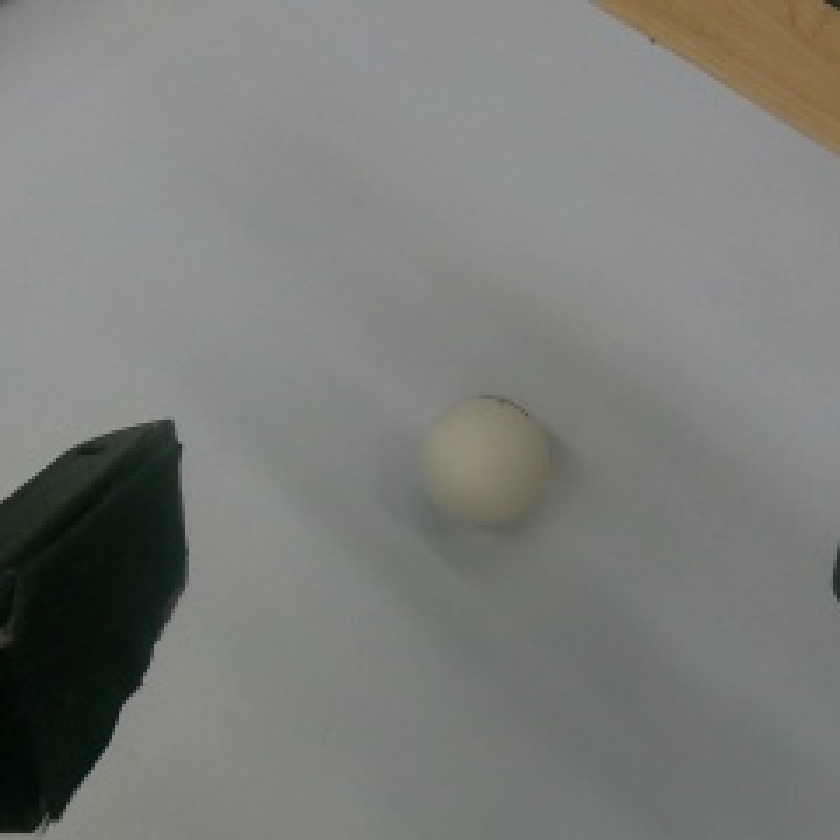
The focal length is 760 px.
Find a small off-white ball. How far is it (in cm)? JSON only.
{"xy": [488, 446], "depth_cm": 21.9}
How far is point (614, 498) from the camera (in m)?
0.25
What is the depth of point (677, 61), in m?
0.32
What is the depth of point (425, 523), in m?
0.25
